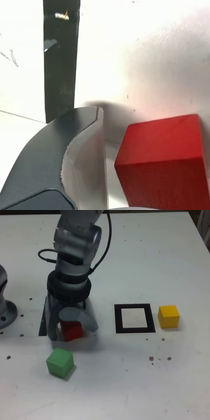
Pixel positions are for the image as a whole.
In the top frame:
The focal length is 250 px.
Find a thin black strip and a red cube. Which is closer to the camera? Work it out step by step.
Thin black strip: at (61, 50), depth ~ 13.8 cm
Red cube: at (166, 164), depth ~ 11.1 cm
Depths: 11.1 < 13.8
Answer: red cube
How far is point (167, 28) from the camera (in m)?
0.118
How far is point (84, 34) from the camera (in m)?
0.130
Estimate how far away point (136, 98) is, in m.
0.141
